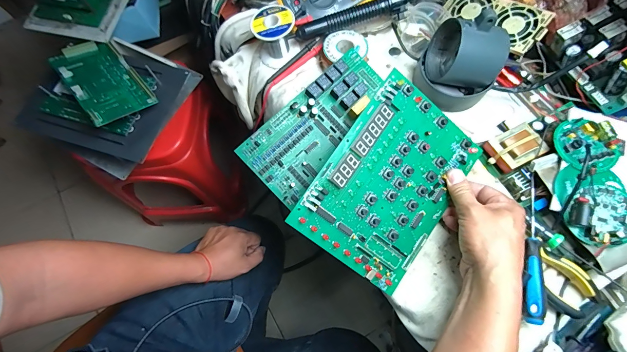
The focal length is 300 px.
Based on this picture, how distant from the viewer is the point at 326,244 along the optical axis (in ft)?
1.108

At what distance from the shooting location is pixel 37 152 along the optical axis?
3.827ft

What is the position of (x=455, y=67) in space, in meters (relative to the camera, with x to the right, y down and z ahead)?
(0.182, -0.140, 0.395)

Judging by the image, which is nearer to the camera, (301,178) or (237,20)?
(301,178)

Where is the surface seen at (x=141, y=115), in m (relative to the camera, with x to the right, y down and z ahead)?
(-0.356, -0.126, 0.612)

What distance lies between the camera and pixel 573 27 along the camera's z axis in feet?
1.334

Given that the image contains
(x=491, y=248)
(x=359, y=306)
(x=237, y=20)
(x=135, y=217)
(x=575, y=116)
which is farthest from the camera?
(x=135, y=217)

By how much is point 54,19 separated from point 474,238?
0.901m

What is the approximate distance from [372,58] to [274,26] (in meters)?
0.166

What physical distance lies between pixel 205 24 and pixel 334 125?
0.356 m

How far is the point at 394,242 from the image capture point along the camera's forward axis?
0.359 m

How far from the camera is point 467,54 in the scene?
0.385m

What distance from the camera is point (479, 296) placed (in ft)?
0.956

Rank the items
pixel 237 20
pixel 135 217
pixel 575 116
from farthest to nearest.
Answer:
pixel 135 217
pixel 237 20
pixel 575 116

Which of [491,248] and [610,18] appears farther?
[610,18]

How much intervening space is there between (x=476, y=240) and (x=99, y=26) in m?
0.806

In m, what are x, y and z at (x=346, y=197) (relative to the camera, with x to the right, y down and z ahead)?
(0.037, 0.024, 0.342)

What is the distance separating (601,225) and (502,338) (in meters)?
0.202

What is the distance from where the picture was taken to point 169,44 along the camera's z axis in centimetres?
81.1

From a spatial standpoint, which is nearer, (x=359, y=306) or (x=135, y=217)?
(x=359, y=306)

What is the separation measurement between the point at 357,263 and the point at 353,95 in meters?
0.222

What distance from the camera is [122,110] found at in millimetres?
554

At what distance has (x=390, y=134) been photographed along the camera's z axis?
0.355 m
